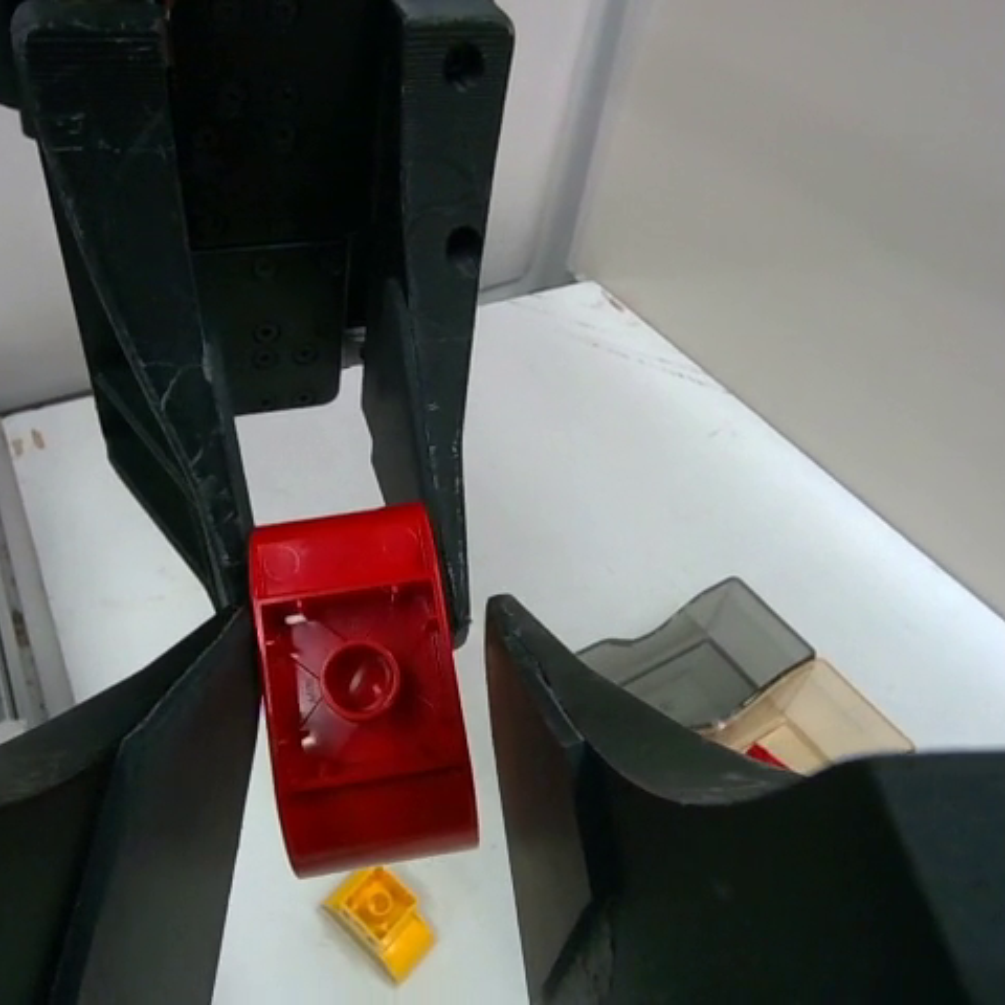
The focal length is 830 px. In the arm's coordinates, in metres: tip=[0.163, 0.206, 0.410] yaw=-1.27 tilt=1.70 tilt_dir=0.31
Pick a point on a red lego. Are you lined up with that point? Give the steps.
Red lego: at (373, 779)
Where the gripper would land if lowered vertically: (375, 615)
Error right in the image ≈ 0.000 m
Error up in the image ≈ -0.027 m
Image right, in the arm's axes = (cos(yaw), sin(yaw)) = (cos(-1.27), sin(-1.27)) = (0.296, -0.955)
Image up, in the arm's axes = (-sin(yaw), cos(yaw)) = (0.955, 0.296)
Move = error right × image right + error up × image up = 0.000 × (0.296, -0.955) + (-0.027) × (0.955, 0.296) = (-0.026, -0.008) m
Target = tip + move = (0.163, 0.206) + (-0.026, -0.008) = (0.137, 0.198) m
Length of the move = √((-0.026)² + (-0.008)²) = 0.027 m
Lined up (within 0.02 m)? 0.027 ≥ 0.02, so no
